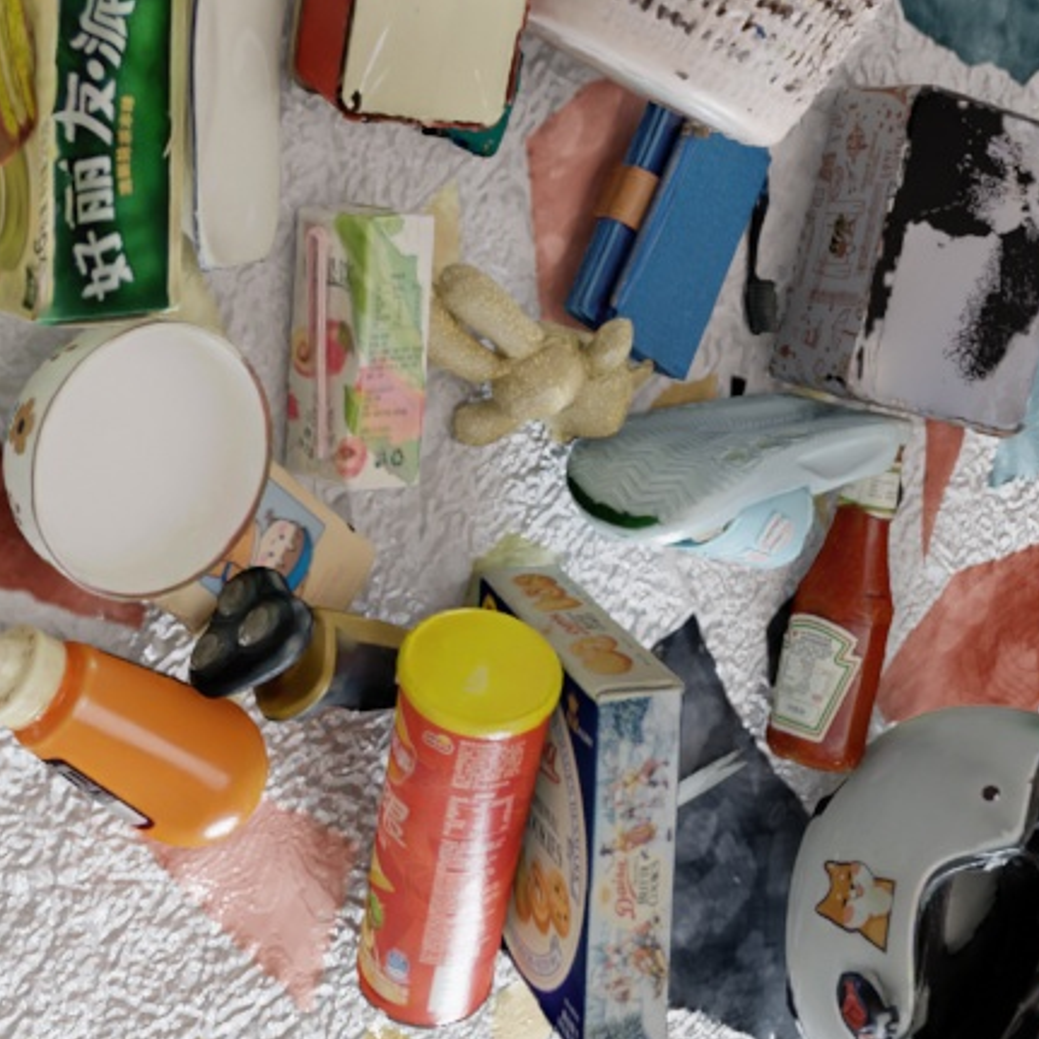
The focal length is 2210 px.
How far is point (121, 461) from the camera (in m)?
0.860
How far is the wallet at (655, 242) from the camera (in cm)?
112.4
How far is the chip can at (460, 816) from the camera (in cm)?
101.2
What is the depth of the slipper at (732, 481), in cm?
115.2
